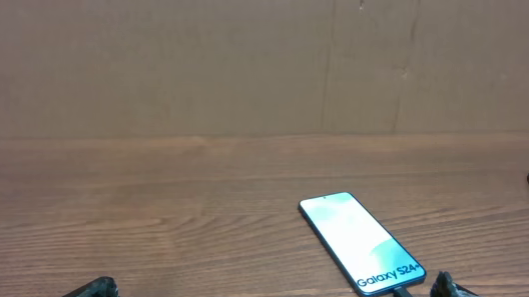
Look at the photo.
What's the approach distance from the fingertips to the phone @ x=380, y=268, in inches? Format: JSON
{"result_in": 7.0}
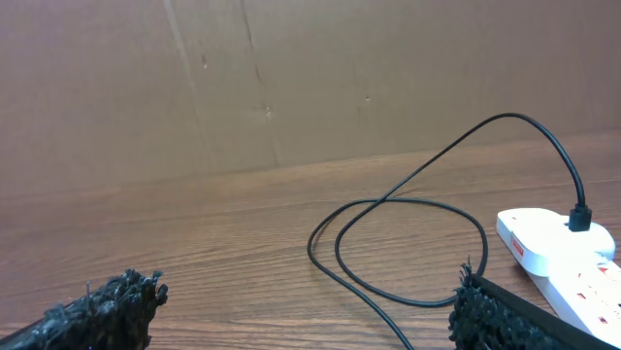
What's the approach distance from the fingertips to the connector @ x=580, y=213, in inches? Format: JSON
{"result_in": 6.1}
